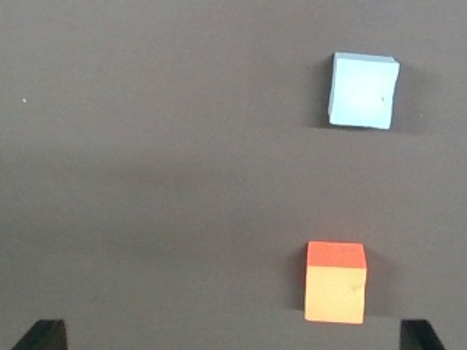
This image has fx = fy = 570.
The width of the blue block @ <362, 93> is 63 millimeters.
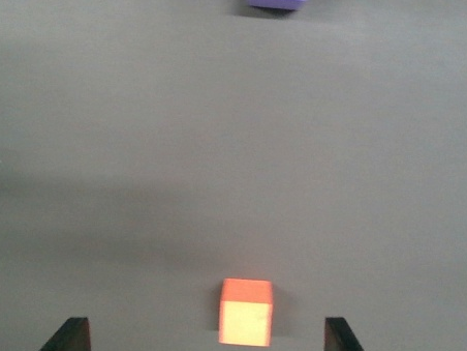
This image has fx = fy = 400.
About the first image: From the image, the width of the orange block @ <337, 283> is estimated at 62 millimeters.
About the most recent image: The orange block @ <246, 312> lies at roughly 508 millimeters from the camera.
